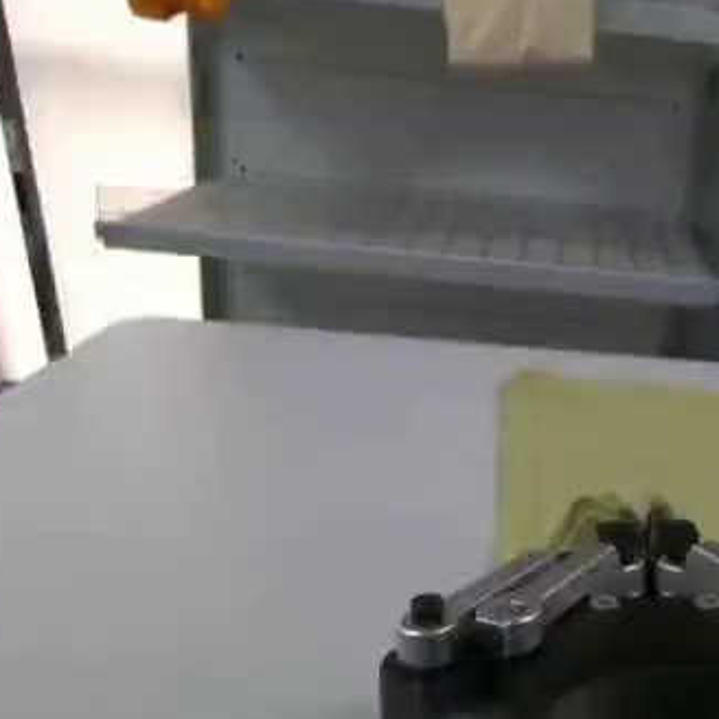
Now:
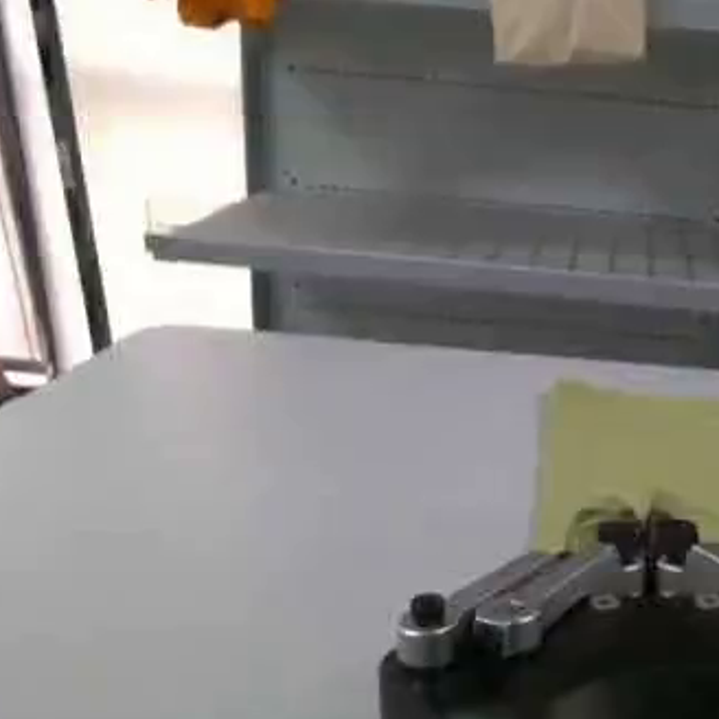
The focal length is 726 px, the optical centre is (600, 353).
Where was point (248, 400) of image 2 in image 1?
[229, 385]
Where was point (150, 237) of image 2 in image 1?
[99, 224]
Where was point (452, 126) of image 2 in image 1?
[403, 117]
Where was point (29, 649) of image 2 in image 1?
[66, 599]
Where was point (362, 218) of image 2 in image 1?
[315, 208]
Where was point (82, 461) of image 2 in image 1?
[81, 441]
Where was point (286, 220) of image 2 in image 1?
[236, 208]
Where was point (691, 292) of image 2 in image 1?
[635, 283]
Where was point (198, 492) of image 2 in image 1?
[194, 467]
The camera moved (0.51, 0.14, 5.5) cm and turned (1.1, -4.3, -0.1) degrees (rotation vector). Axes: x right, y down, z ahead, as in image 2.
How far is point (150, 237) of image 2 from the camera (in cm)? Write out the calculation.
Match in image 1: (99, 224)
Lens distortion: small
Without the rotation = (99, 224) rotated by (-1.1, 4.3, 0.1) degrees = (177, 243)
Parallax in x = 177 - 150 = 27 px
Pixels from centre = 177 - 600 = -423 px
Depth = (focal length · move right - pixels from centre · move ahead) / parallax = (726 · 0.51 - (-423) · 5.5) / 27 = (370.26 - (-2326.5)) / 27 = 2696.76 / 27 = 99.9 cm
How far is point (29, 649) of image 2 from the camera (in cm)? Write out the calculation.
Match in image 1: (66, 599)
Lens distortion: too large to triangulate
Estimated depth ≈ 26.0 cm
